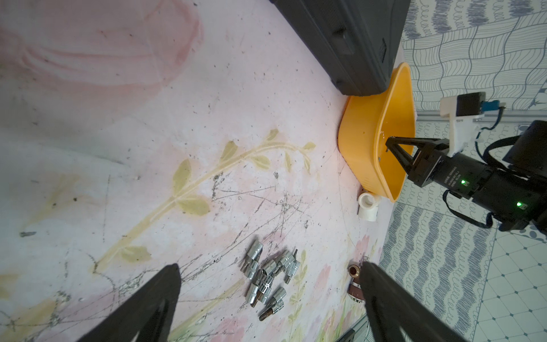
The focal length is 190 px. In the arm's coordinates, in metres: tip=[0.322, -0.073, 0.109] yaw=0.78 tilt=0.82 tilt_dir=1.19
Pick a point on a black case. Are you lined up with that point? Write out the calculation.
Black case: pixel (350, 32)
Going straight down, the gripper lands at: (192, 217)
Error right in the picture ≈ 0.131 m
Error up in the picture ≈ 0.150 m
Picture right, in the arm's axes = (cos(yaw), sin(yaw)) = (cos(0.78), sin(0.78)) = (0.711, 0.703)
Picture up, in the arm's axes = (-sin(yaw), cos(yaw)) = (-0.703, 0.711)
Move = error right × picture right + error up × picture up = 0.131 × (0.711, 0.703) + 0.150 × (-0.703, 0.711) = (-0.012, 0.199) m
Goal = tip + move = (0.322, -0.073) + (-0.012, 0.199) = (0.310, 0.126) m
Length of the move = √((-0.012)² + 0.199²) = 0.199 m
Lined up (within 0.02 m)? 0.199 ≥ 0.02, so no
